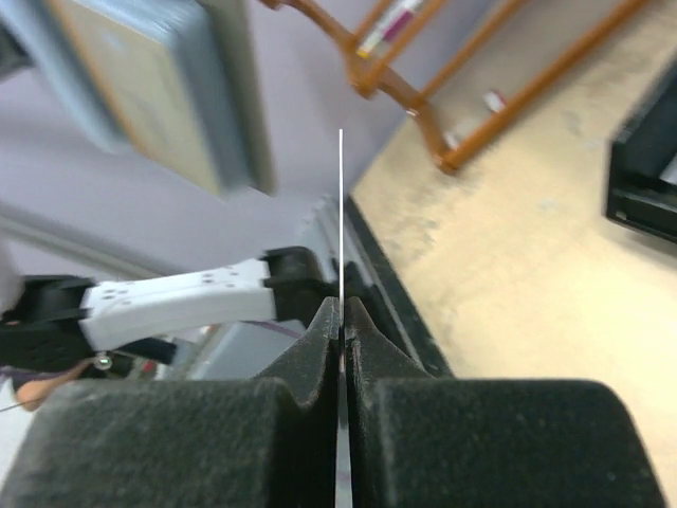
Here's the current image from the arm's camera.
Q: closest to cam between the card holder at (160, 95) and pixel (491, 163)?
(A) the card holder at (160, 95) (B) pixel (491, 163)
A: A
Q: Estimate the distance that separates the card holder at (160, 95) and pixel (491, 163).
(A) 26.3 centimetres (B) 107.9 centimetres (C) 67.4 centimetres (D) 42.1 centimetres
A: D
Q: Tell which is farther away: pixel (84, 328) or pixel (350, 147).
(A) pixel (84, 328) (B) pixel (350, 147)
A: B
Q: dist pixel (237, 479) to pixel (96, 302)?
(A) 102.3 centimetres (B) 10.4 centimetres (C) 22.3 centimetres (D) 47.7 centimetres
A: D
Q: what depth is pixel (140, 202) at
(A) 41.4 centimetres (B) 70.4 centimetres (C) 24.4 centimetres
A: B
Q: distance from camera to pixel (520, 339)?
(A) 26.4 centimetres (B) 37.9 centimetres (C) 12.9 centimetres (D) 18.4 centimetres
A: B
